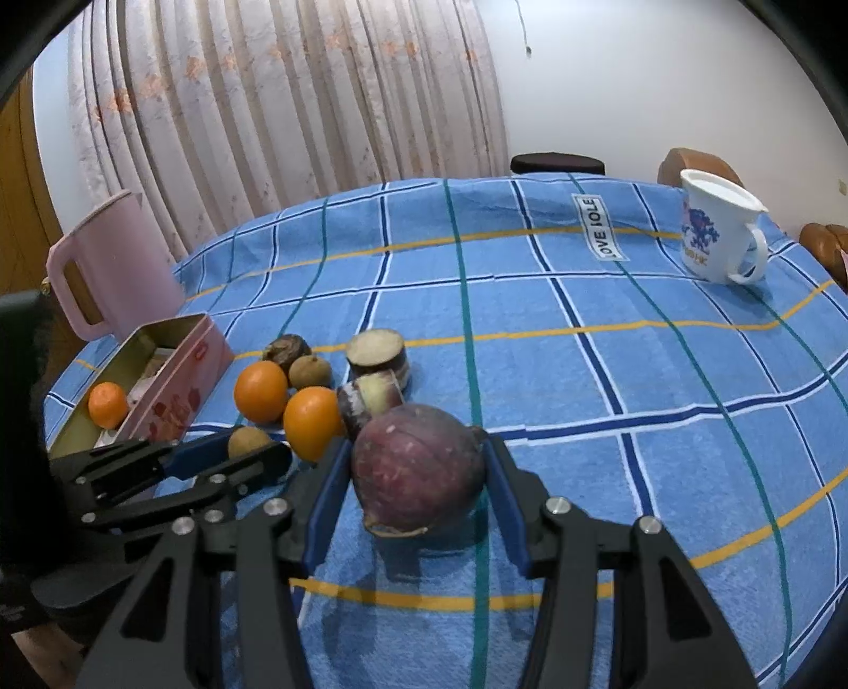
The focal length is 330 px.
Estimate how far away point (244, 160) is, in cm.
86.2
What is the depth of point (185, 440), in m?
0.193
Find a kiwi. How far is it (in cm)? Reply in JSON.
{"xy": [310, 371], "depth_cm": 19.2}
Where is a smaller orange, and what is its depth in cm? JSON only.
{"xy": [310, 417], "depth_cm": 15.2}
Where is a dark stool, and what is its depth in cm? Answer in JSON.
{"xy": [525, 164], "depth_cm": 159.1}
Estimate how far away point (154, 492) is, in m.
0.158
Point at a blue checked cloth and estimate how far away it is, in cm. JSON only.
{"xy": [649, 388], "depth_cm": 14.7}
